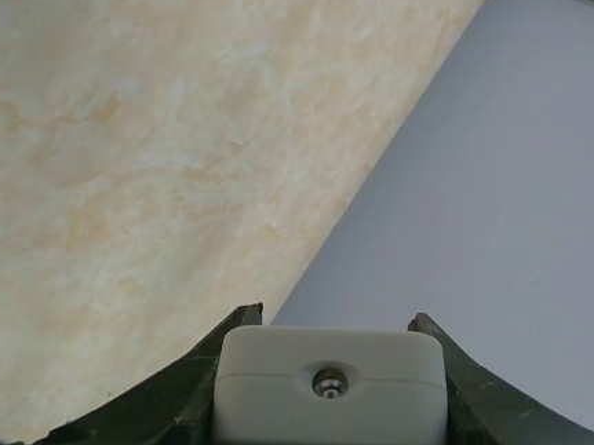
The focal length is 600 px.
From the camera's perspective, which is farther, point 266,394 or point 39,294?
point 39,294

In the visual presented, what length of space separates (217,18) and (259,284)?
33.1cm

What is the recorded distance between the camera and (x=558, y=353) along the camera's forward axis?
67.2 centimetres

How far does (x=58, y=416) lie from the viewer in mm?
460

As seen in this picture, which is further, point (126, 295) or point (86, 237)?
point (126, 295)

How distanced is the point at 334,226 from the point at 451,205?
0.506 feet

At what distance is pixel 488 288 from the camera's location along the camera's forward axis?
0.713 metres

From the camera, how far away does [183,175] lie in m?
0.424

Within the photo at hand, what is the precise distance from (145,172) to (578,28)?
1.990 ft

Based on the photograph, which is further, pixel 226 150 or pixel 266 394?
pixel 226 150

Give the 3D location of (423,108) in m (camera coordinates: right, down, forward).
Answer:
(0.167, -0.150, 0.783)

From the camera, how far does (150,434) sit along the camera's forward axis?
7.3cm

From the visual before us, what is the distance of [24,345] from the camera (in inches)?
15.08

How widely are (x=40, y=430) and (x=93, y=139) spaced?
246 millimetres

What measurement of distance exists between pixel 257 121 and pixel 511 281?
0.407 m

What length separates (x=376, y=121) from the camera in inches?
25.83

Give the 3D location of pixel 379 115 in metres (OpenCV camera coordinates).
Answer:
(0.090, -0.116, 0.648)

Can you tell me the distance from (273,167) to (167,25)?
201 millimetres

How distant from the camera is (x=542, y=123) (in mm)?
729

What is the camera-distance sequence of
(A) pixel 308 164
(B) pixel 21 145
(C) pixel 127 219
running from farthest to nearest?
1. (A) pixel 308 164
2. (C) pixel 127 219
3. (B) pixel 21 145

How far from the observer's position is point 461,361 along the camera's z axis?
104 millimetres

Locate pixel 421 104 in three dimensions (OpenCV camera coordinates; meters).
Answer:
(0.164, -0.156, 0.785)

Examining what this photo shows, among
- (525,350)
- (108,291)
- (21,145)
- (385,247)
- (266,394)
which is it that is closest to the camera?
(266,394)
